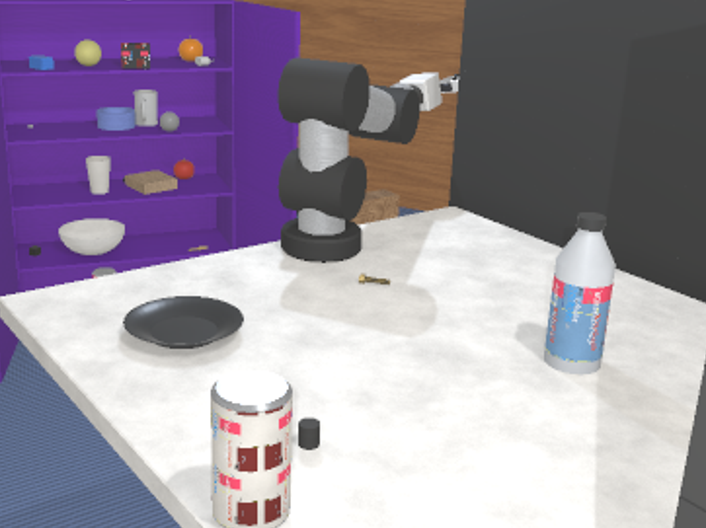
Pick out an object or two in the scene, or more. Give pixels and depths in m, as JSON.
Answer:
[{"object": "bottle", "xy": [580, 299], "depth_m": 1.026}, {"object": "can", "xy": [250, 451], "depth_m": 0.729}, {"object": "plate", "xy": [184, 322], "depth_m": 1.131}]

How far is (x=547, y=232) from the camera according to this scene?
1477 millimetres

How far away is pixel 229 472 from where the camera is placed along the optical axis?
741 millimetres

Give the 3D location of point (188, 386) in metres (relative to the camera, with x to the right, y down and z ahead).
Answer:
(-0.177, 0.132, 0.990)

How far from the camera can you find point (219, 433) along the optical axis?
2.411 feet

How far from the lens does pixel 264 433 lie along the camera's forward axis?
72.7 cm

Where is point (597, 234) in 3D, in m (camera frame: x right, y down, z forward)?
(0.267, -0.032, 1.019)

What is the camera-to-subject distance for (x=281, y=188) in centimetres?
134.8

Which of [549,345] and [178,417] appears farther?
[549,345]

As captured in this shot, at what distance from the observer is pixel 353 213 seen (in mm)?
1368

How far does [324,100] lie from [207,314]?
344 mm

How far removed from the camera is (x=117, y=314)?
1154 millimetres

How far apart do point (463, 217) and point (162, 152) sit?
5.146 ft

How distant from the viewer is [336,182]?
51.63 inches

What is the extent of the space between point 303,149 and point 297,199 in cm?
7.5

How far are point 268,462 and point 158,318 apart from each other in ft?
1.443

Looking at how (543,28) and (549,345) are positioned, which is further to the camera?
(543,28)
